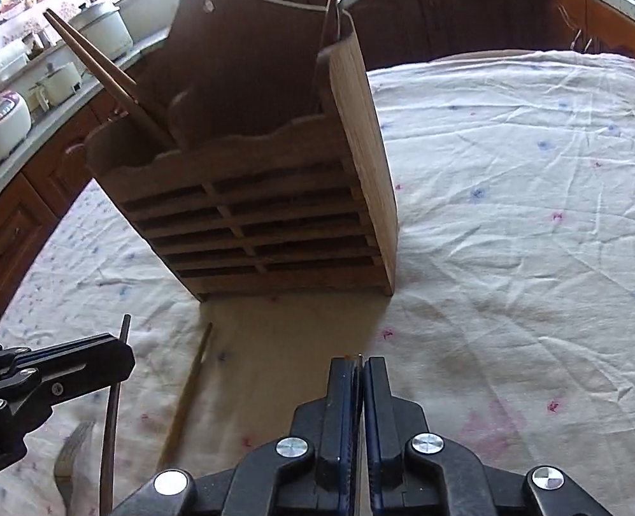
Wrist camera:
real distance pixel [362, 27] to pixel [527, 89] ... 99.1 cm.
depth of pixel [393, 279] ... 22.3 cm.
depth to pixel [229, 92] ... 17.8 cm.
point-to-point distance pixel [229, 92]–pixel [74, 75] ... 152.2 cm.
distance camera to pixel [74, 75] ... 120.5 cm.
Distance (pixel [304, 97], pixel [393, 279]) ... 11.3 cm.
